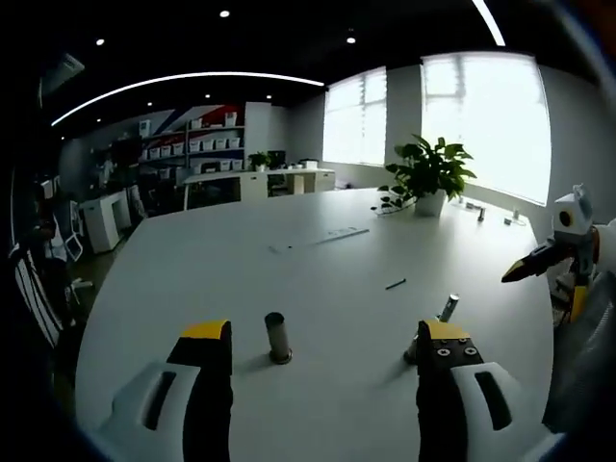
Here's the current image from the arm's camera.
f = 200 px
What's the distance to the spot at pixel (369, 348) from the camera position?
Approximately 21.5cm.
Find which of the spot at pixel (445, 326) and the spot at pixel (467, 258) lies farther from the camera.
The spot at pixel (467, 258).
Identify whichever of the spot at pixel (436, 333) and the spot at pixel (461, 281) lies farther from the camera.
The spot at pixel (461, 281).
How much distance separates the camera from the spot at pixel (427, 89)?
Approximately 195.0cm.
Looking at this photo, what's the depth of the spot at pixel (414, 110)?
Approximately 219.9cm.
